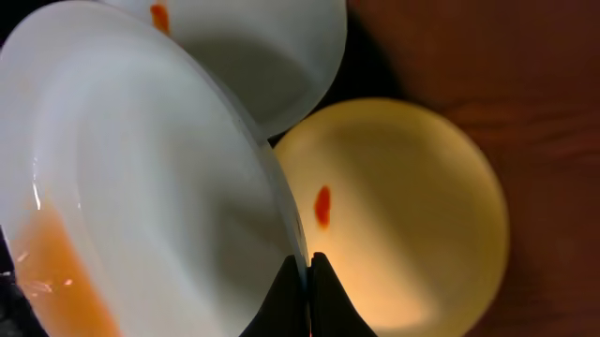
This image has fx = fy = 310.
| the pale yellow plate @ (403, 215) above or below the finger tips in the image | above |
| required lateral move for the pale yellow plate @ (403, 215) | right |
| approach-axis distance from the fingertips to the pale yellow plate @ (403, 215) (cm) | 13.8 |
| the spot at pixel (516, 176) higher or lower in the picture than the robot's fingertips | higher |
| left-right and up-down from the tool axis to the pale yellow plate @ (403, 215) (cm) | right 8.6, down 6.8 |
